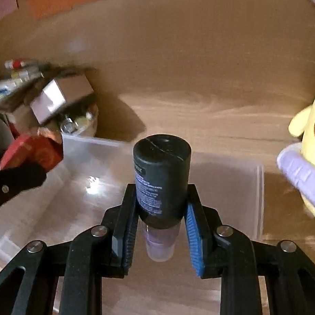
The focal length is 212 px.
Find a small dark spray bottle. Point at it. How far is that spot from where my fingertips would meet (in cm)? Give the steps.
Where the fingertips would meet: at (160, 197), depth ≈ 12.9 cm
Small dark spray bottle: at (161, 179), depth ≈ 8.7 cm
Forward = object depth - fingertip depth = 8.7 - 12.9 = -4.2 cm
Right of the fingertips ≈ 0.0 cm
Down from the fingertips ≈ -2.0 cm
Total distance = sqrt(forward^2 + right^2 + down^2) = sqrt((-4.2)^2 + 0.0^2 + (-2.0)^2) = 4.7 cm
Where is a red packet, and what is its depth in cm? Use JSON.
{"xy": [31, 150], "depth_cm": 14.3}
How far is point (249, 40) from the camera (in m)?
0.212
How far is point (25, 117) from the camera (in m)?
0.280
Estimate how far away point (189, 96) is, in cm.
28.6
